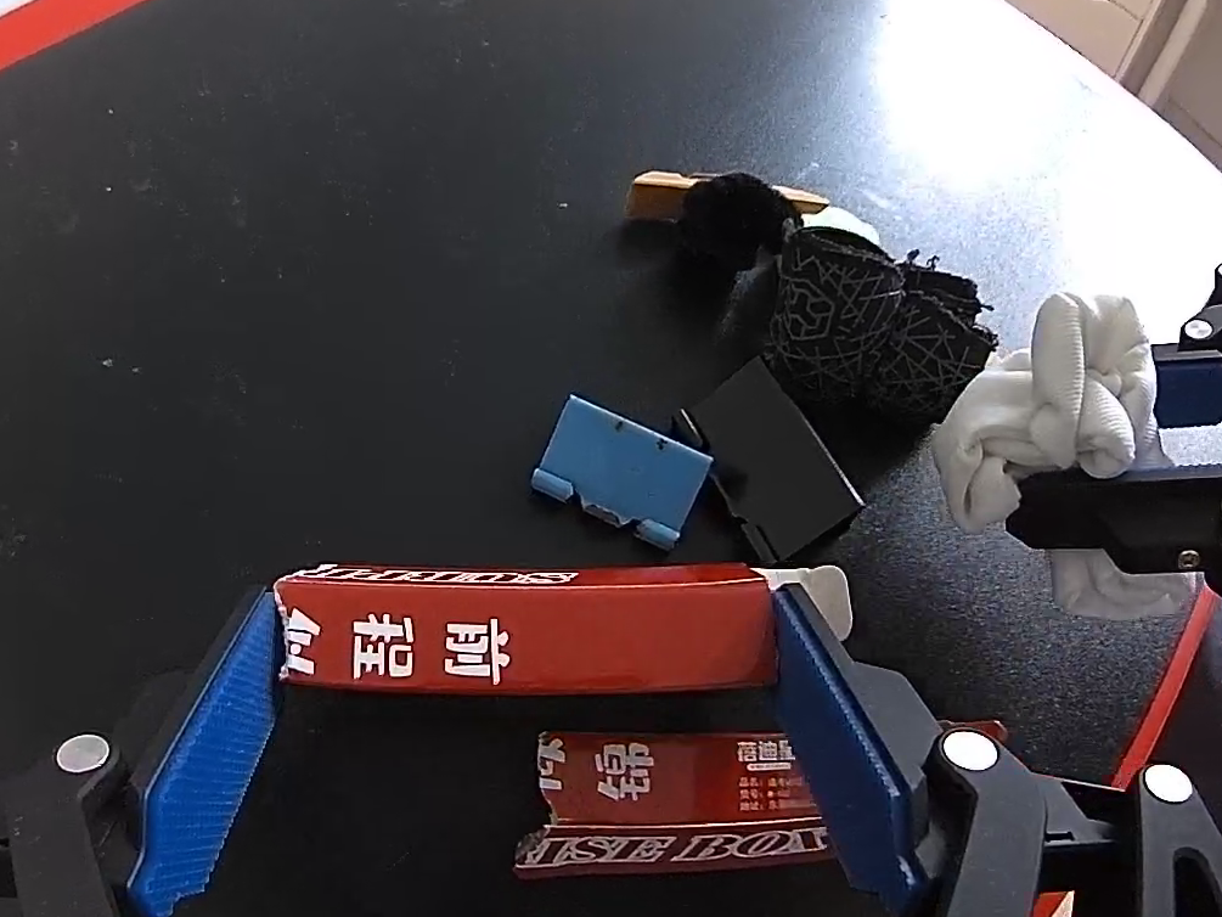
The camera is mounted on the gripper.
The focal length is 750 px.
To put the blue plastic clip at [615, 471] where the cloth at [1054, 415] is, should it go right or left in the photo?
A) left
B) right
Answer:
B
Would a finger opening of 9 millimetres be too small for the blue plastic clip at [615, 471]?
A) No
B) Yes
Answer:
B
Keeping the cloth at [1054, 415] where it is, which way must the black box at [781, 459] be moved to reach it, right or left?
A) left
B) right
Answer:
B
